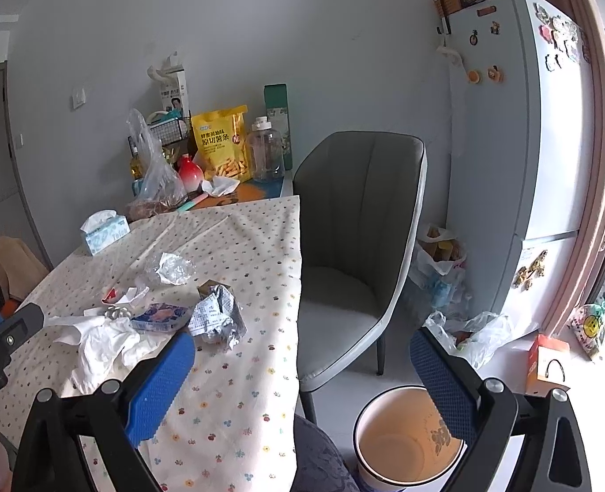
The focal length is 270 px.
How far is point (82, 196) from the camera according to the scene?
116.8cm

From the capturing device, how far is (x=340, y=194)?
0.857 metres

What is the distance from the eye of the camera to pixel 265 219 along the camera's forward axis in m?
0.622

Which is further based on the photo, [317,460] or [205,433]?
[317,460]

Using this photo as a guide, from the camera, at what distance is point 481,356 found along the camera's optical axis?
2.402 feet

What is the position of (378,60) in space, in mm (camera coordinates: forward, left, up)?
(909, -317, 778)

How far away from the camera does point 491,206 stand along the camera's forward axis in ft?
2.785

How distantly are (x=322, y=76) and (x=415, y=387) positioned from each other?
1.119 metres

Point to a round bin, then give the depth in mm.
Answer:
[407,440], 578 mm

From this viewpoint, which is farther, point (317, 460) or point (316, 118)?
point (316, 118)

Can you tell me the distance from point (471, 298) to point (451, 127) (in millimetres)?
784

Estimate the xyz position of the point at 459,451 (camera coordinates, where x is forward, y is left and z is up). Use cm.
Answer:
(35.2, -31.3, -40.4)

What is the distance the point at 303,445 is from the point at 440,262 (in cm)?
94.2

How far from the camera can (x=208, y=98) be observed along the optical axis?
39.08 inches

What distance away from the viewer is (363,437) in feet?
1.762

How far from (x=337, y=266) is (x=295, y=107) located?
670 mm

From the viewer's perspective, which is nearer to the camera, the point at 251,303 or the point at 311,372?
the point at 251,303

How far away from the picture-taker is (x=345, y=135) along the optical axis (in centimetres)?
85.8
